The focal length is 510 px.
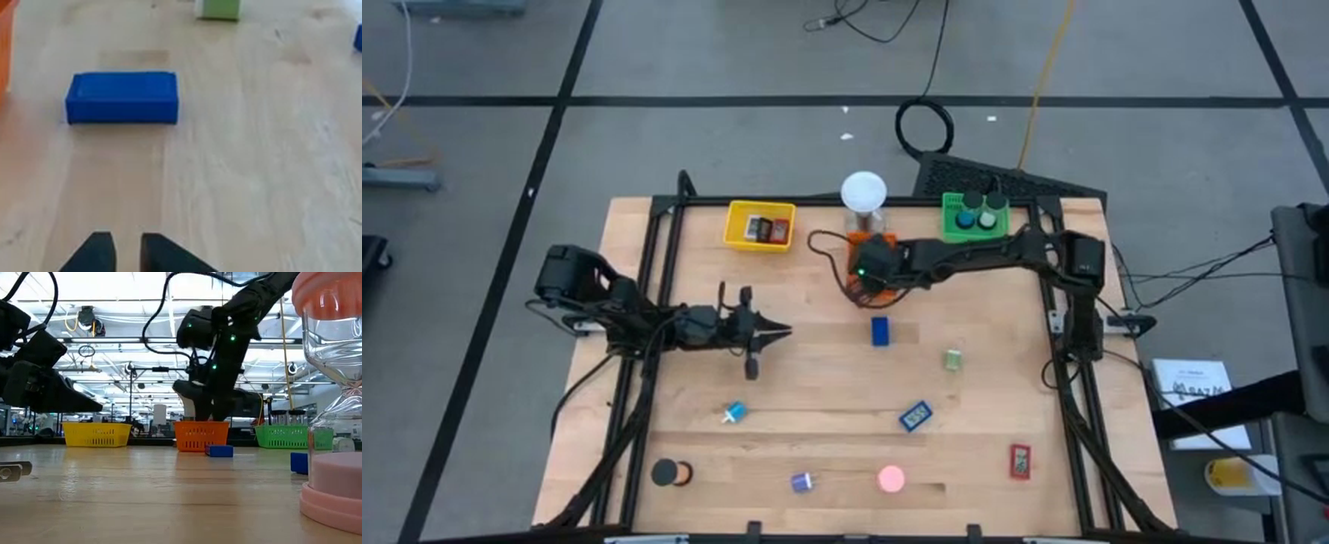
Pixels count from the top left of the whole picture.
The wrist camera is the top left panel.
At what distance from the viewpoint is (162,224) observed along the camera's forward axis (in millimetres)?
217

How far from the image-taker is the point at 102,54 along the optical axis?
36.3 cm

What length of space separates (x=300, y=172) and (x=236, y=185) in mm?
31

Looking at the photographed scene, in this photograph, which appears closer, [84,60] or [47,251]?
[47,251]

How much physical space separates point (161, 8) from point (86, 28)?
71 millimetres

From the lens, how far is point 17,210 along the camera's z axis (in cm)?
22.0

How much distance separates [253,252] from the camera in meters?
0.207

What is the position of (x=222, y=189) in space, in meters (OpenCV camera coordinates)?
(0.018, 0.025, 0.239)

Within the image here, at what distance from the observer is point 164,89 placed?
285mm

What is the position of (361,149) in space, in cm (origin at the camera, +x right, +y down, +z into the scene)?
(8.6, 0.7, 26.9)

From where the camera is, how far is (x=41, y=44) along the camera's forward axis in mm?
376

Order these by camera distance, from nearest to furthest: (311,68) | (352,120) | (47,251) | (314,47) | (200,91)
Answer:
1. (47,251)
2. (352,120)
3. (200,91)
4. (311,68)
5. (314,47)

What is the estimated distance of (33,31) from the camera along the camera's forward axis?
0.398 metres

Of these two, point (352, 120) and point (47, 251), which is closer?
point (47, 251)

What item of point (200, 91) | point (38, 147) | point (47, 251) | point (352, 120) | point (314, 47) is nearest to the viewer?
point (47, 251)

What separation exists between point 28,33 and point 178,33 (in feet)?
0.388

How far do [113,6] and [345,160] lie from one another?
260 mm

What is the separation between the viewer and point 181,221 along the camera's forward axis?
0.220 meters

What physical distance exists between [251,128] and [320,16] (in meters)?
0.176

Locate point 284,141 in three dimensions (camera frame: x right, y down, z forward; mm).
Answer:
(51, 3, 274)

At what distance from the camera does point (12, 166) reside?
0.247 metres

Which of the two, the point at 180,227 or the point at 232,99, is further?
the point at 232,99

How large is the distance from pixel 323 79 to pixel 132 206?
0.538 ft
